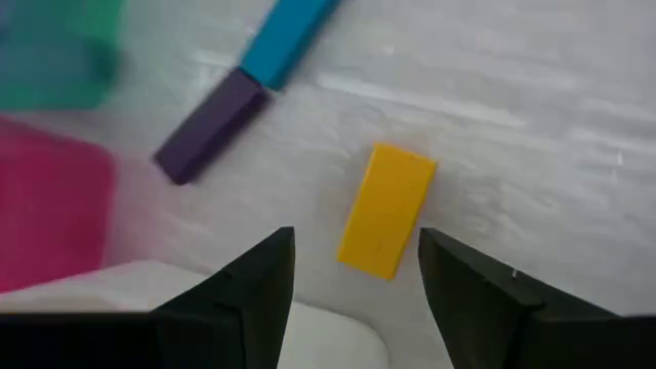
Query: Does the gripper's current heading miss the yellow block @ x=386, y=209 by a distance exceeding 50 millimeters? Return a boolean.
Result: False
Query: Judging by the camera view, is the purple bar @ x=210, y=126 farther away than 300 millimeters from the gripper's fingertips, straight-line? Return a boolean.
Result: False
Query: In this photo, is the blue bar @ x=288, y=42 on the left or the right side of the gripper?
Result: left
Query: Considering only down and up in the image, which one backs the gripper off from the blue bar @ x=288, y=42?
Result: down
